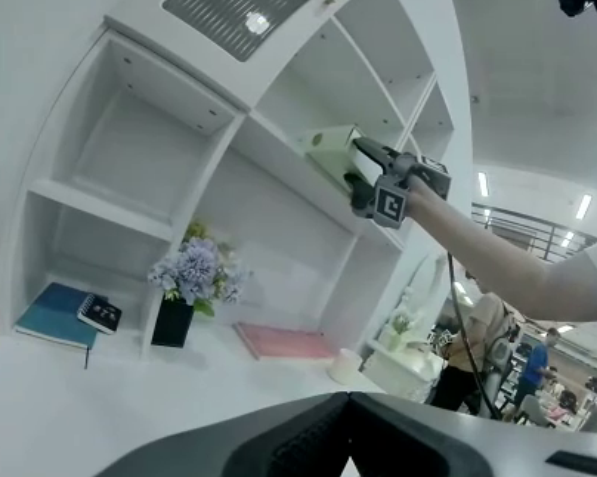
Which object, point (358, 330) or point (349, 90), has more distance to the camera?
point (358, 330)
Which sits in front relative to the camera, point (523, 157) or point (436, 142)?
point (436, 142)
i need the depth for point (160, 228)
37.8 cm
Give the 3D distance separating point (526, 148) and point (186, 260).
529.0 cm
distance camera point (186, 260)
35.6 cm
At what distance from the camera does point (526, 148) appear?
281.4 cm
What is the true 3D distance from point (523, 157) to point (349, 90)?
468.5 cm
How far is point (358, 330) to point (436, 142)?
87.7 cm
